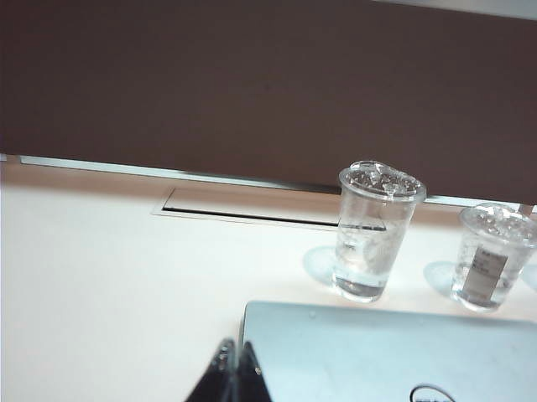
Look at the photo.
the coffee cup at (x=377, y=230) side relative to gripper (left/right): right
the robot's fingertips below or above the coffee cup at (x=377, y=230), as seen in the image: below
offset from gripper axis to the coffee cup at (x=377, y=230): right: 11.7 cm / down: 14.8 cm
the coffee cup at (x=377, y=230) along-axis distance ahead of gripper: 28.3 cm
